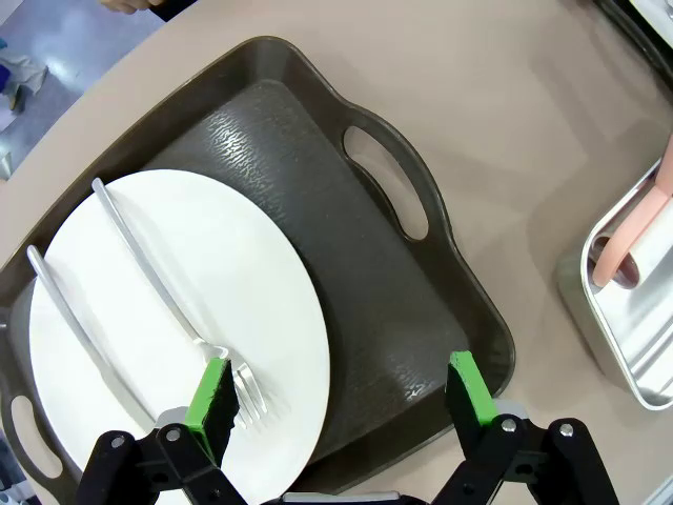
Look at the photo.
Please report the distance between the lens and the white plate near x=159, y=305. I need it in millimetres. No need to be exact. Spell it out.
Two hundred forty-five millimetres
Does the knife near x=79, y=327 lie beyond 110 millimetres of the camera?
Yes
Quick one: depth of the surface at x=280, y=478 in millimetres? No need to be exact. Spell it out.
Two hundred fourteen millimetres
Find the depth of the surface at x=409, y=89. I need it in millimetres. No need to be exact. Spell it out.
Two hundred fifty-six millimetres
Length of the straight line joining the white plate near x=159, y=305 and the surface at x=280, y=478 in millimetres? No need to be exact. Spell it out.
One hundred forty-one millimetres
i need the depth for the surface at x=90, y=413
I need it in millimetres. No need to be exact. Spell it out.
Two hundred forty-one millimetres
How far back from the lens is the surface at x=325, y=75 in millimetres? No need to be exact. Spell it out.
Two hundred sixty-four millimetres
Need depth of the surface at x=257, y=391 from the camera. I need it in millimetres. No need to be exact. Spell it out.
Two hundred twenty-seven millimetres
